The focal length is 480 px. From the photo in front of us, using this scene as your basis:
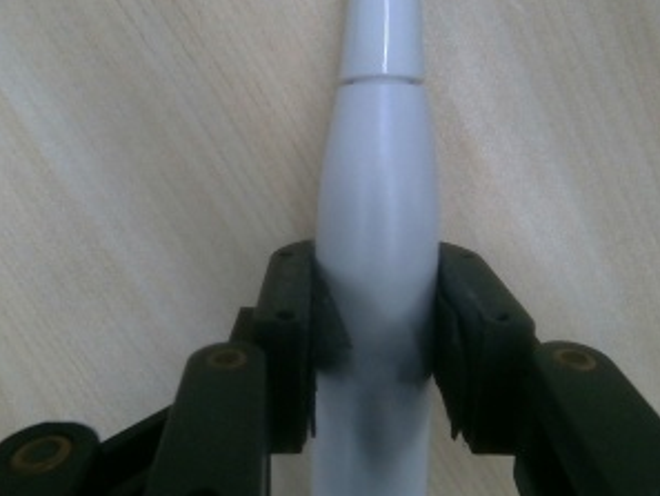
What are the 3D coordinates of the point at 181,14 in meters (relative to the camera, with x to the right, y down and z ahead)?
(-0.031, -0.049, 0.100)

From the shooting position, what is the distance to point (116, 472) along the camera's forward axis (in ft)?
0.202

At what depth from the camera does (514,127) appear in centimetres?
10.5

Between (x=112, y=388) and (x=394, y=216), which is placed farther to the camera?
(x=112, y=388)

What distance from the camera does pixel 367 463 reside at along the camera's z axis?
84 mm

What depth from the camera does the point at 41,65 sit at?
101 mm

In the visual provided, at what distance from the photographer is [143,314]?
112 millimetres

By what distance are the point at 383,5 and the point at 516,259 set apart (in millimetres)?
64

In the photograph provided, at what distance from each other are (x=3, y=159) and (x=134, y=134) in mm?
30

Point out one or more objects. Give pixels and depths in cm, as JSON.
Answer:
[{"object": "long white tapered handle", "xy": [378, 147], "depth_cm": 7.7}]

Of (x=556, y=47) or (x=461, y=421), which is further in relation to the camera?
(x=556, y=47)

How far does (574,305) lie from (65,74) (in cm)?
12.5

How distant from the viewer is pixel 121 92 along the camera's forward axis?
0.102m

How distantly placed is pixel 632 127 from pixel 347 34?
70 millimetres

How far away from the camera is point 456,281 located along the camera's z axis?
0.080 metres

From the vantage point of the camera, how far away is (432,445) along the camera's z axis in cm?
12.0

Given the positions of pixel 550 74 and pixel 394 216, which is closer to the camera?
pixel 394 216

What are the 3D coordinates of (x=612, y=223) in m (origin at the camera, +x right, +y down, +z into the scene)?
(0.064, -0.006, 0.110)
